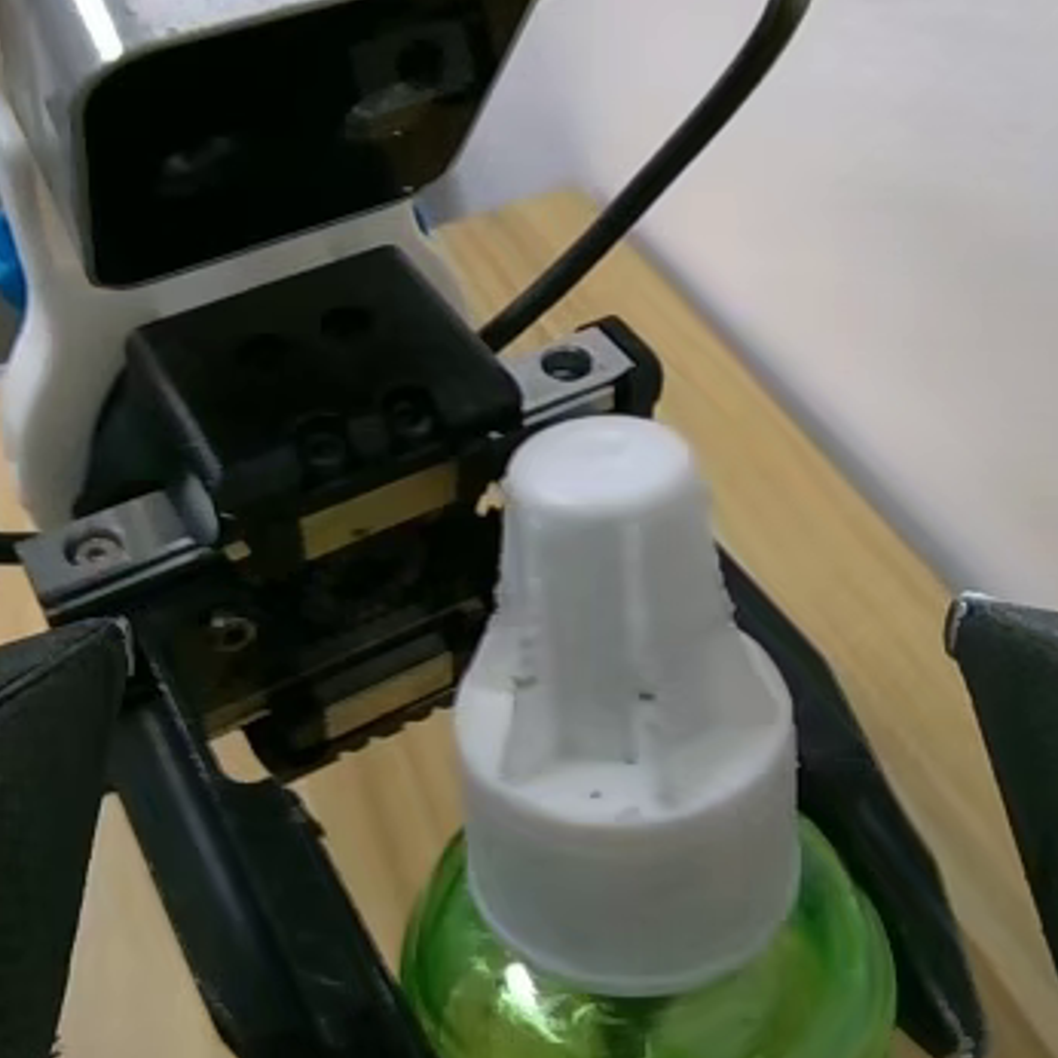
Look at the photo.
Question: Please work out how wide the white cap is. [centimetres] No need to be exact.
Answer: 3 cm.

Question: How long would the white cap be if I held it up to a ruler, in centimetres? No need to be exact.
Answer: 5 cm.

Question: How far do you reckon the bottle located at 649,964 is from the white cap located at 622,720, in centimetres? No need to be exact.
Answer: 2 cm.

